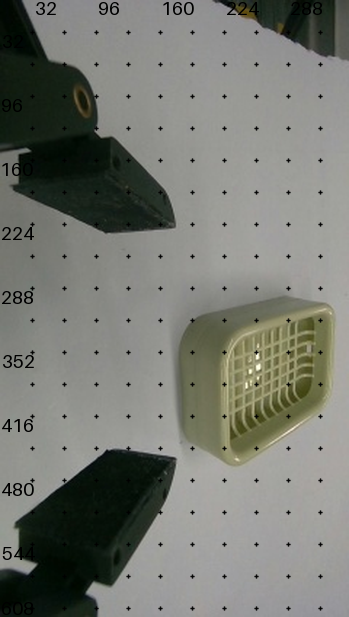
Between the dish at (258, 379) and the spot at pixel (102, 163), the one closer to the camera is the spot at pixel (102, 163).
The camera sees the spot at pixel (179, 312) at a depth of 18.1 cm.
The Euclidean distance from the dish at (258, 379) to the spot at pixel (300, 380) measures 5.6 cm.
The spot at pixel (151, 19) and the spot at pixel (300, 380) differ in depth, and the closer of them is the spot at pixel (151, 19).
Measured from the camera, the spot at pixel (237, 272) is 20.7 cm away.
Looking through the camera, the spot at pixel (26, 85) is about 5.0 cm away.
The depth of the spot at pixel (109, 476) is 8.7 cm.
